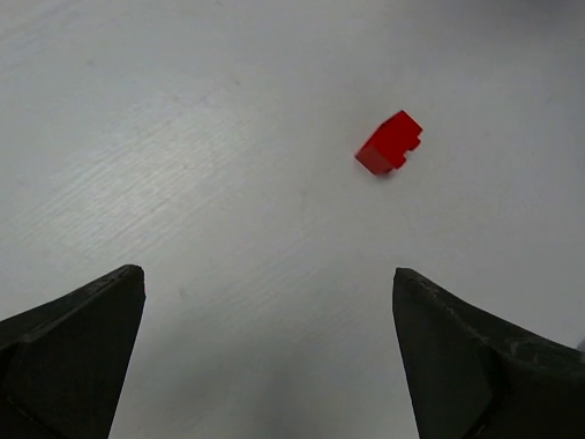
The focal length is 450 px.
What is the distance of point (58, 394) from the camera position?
0.307 feet

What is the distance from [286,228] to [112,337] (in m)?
0.178

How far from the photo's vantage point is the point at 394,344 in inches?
11.91

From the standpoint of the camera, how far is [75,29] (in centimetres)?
27.4

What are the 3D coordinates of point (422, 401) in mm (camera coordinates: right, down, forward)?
(34, 47, 117)

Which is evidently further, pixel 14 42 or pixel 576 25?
pixel 576 25

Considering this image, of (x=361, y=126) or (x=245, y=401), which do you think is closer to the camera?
(x=245, y=401)

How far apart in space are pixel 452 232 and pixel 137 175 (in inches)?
8.44

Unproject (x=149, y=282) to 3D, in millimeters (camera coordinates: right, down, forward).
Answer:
(-87, 38, 271)

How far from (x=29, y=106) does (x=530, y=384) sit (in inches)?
11.43

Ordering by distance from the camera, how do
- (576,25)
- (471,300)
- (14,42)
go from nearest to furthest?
1. (14,42)
2. (471,300)
3. (576,25)

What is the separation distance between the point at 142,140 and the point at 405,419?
0.816 feet

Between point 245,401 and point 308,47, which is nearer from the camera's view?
point 245,401

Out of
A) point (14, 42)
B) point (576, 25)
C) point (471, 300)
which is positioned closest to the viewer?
point (14, 42)

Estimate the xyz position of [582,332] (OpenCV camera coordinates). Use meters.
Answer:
(0.214, 0.083, 0.336)

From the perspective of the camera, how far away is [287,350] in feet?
0.940

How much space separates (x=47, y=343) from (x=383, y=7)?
31.2 centimetres

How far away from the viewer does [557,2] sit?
1.166 feet

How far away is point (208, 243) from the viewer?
281 millimetres

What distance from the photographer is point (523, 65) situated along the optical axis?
344 millimetres

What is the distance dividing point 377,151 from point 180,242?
0.436 feet

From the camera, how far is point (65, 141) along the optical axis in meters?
0.267

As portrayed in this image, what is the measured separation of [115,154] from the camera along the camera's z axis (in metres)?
0.273
